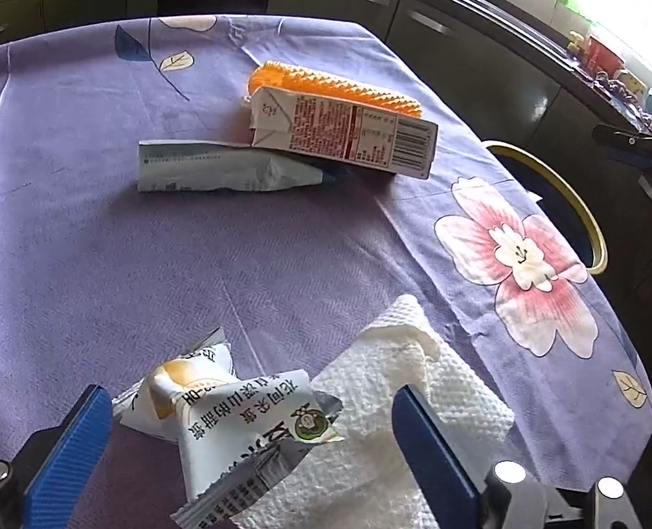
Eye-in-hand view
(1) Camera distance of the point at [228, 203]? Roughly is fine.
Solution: About 22 centimetres.
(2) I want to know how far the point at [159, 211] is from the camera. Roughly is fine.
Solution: About 20 centimetres.
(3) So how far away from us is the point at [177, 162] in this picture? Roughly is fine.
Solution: About 20 centimetres.
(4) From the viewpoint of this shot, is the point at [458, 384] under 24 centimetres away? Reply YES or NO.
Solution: YES.
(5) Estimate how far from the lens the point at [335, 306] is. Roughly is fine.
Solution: About 20 centimetres.
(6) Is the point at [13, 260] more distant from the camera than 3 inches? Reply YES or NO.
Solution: YES.
